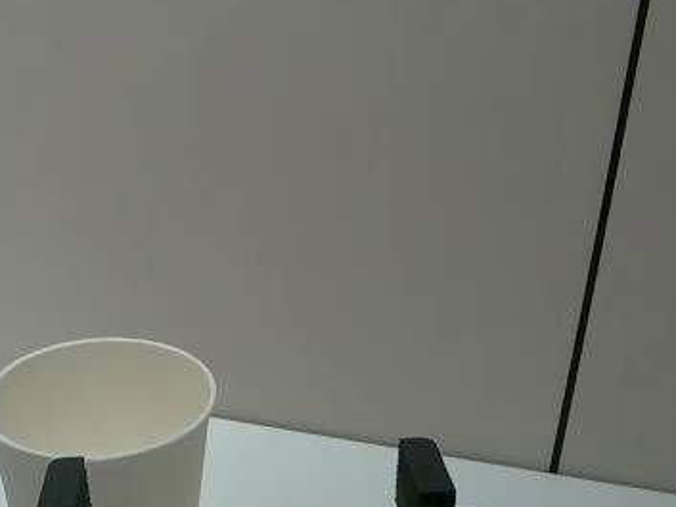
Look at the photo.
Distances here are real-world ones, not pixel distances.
Say how far the point at (115, 132) is from the point at (315, 419). No need to be exact.
around 8 inches
Estimate how far from the lens the point at (311, 293) is. No need to be exact.
around 17 inches
Is the point at (644, 142) nearer than 20 inches to the camera or not? Answer yes or no.
yes
What's the 3D distance the point at (481, 448) to the point at (644, 142)? No need to be exact.
around 8 inches
